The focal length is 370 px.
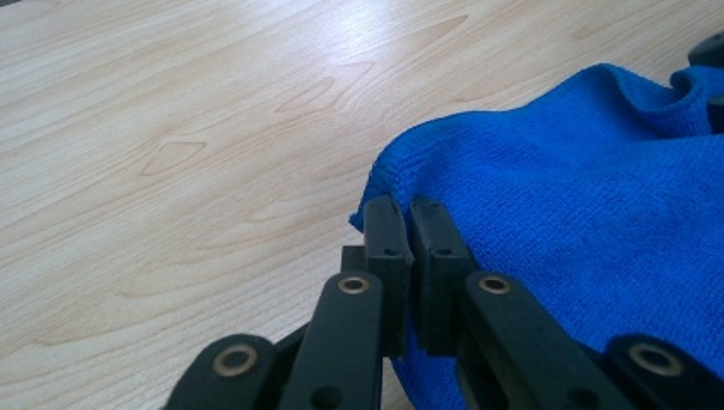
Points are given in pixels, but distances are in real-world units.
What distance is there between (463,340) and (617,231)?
98mm

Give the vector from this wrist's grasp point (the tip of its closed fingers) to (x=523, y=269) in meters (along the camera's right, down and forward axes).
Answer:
(0.040, 0.012, 0.000)

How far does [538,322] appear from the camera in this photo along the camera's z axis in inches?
2.37

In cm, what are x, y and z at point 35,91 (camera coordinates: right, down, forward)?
(-17.6, -6.1, 19.8)

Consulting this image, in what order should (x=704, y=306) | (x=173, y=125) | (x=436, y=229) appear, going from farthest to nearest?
(x=173, y=125) → (x=704, y=306) → (x=436, y=229)

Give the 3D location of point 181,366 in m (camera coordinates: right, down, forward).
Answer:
(-0.062, 0.055, 0.126)

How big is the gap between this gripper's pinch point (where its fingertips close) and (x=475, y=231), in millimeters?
25

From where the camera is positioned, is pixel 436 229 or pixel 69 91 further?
pixel 69 91

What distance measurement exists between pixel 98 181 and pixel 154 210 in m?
0.034

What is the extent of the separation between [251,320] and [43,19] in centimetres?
24.4

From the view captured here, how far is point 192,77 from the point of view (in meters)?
0.201

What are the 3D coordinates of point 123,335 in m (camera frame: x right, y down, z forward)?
(-0.085, 0.047, 0.131)

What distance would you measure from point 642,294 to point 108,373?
0.178 meters

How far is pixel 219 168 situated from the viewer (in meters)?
0.169

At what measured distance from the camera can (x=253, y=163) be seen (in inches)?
6.71

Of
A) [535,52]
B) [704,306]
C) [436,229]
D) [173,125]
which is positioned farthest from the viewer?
[535,52]

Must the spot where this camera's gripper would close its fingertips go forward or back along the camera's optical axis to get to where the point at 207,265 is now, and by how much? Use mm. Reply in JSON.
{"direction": "forward", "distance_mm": 31}

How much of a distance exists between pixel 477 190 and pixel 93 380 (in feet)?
0.472

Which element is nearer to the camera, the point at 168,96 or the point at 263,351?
the point at 263,351

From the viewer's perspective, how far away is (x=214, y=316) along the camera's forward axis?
0.441 feet

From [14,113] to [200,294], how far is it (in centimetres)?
15.1

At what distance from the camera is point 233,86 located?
19.7 cm

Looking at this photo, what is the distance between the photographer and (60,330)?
0.133 m

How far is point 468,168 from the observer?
0.125 m

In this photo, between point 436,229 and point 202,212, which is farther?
point 202,212

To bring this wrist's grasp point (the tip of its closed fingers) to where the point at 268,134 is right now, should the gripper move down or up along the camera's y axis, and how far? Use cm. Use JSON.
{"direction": "up", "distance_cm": 4.2}

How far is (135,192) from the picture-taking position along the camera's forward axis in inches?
6.43
